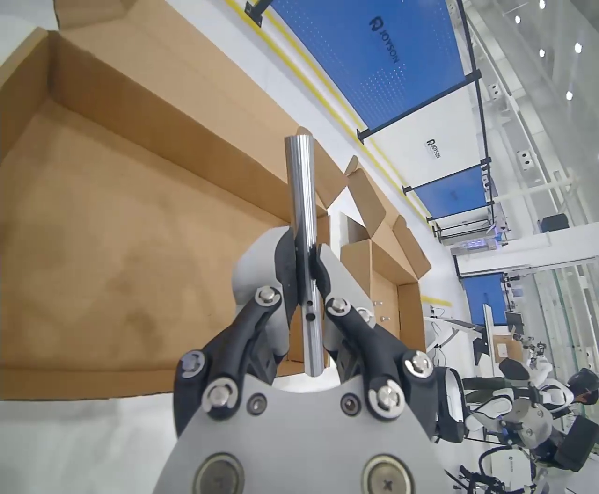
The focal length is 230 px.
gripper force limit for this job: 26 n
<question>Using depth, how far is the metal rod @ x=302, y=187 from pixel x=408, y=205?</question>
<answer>386 cm</answer>
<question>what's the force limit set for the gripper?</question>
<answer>the gripper force limit is 26 n.</answer>
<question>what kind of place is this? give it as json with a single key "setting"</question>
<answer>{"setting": "large bright indoor workspace"}</answer>
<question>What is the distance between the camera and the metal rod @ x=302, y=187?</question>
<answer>12 cm</answer>
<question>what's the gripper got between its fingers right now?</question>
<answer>it's holding a shiny metal rod.</answer>
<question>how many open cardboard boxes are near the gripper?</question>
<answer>there are two open cardboard boxes near the gripper.</answer>
